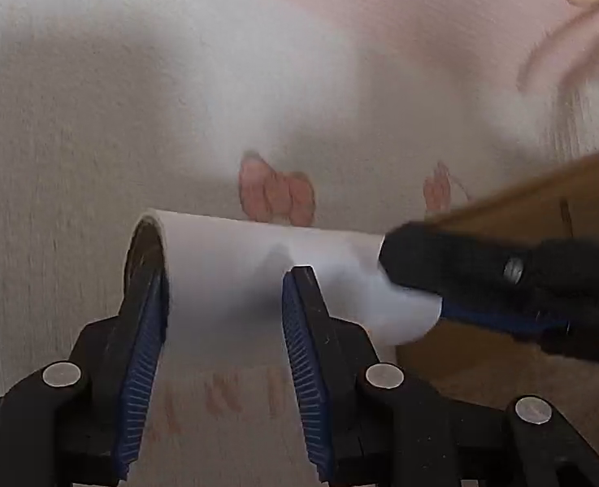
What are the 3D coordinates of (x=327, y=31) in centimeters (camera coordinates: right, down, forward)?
(2.2, -14.7, 32.7)

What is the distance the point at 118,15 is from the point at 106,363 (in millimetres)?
180

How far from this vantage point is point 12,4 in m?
0.162

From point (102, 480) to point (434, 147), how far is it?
0.388 meters

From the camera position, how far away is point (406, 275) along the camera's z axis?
0.146 m

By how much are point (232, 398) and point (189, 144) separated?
0.116m

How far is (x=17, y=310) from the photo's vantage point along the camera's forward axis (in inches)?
5.92

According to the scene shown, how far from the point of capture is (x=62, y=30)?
179 mm

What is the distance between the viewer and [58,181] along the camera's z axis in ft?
0.558

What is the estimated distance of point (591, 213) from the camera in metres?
0.226

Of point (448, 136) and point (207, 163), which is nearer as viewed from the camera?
point (207, 163)

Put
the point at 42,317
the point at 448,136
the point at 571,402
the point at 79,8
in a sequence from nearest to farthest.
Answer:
the point at 42,317
the point at 79,8
the point at 571,402
the point at 448,136

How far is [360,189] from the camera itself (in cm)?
31.5

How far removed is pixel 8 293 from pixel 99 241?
0.139ft

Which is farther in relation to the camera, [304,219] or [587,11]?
[587,11]

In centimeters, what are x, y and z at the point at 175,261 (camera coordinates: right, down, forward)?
(-2.9, 0.5, 11.7)

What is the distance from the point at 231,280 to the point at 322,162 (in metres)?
0.178

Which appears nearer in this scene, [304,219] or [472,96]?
[304,219]

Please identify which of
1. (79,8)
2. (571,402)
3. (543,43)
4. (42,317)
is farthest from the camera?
(543,43)

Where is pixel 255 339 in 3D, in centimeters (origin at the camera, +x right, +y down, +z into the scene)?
(-1.1, 2.6, 13.4)

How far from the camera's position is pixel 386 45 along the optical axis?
38.8 centimetres

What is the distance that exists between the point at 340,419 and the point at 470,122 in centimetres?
45.6

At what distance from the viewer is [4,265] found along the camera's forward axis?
14.9cm
